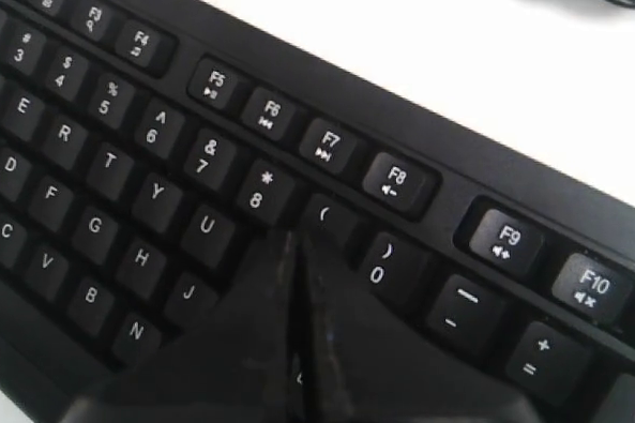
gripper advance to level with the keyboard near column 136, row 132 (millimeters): 50
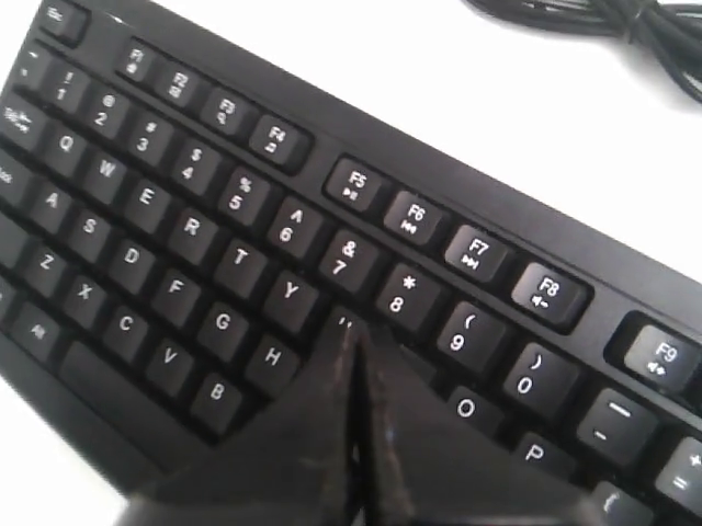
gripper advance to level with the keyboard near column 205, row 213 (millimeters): 61
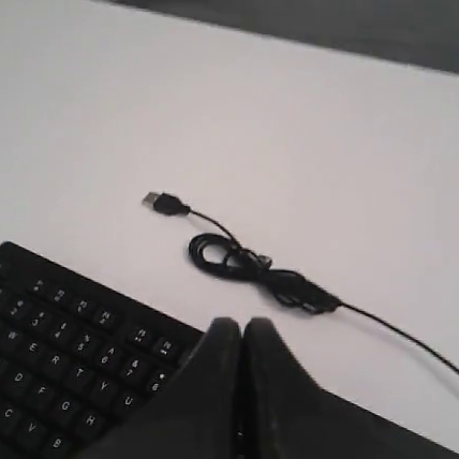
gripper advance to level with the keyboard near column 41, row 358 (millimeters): 187
